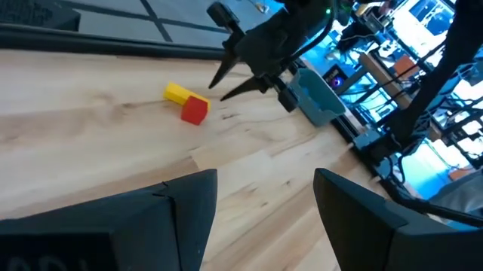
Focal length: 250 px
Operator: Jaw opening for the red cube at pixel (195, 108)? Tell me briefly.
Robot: 3.7 centimeters, roughly.
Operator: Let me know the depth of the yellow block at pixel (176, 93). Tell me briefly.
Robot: Roughly 38.0 centimeters.
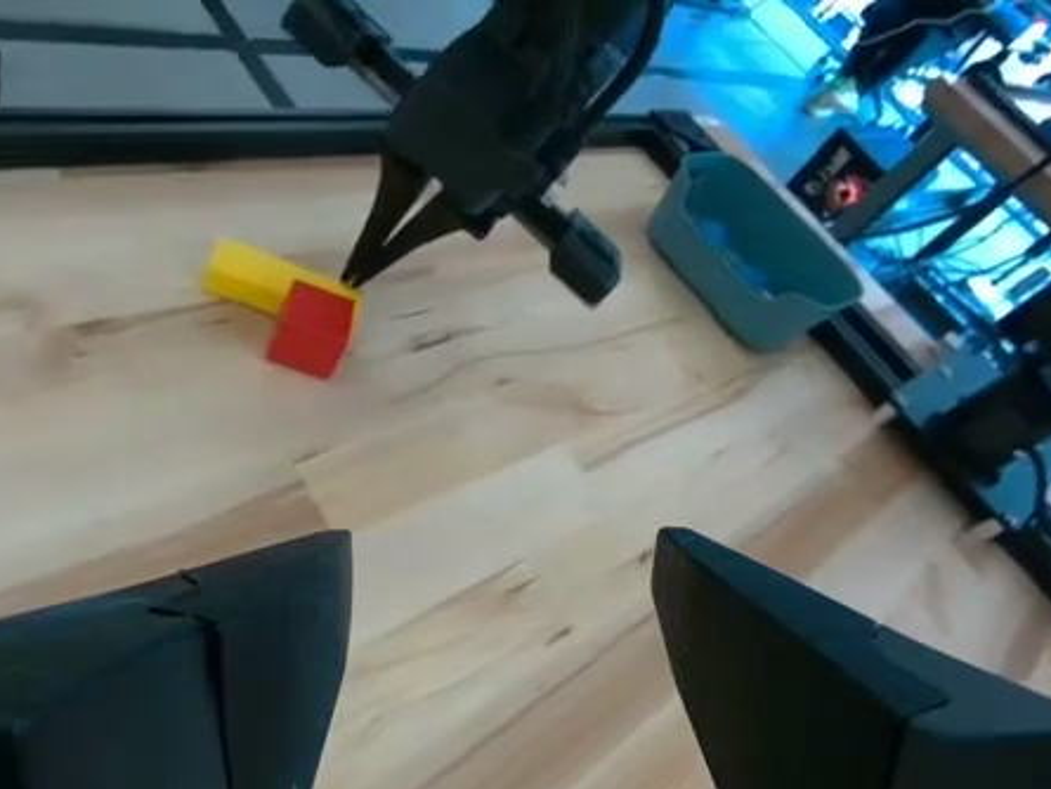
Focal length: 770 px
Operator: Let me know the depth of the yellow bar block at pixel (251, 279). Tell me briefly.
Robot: Roughly 36.1 centimeters.
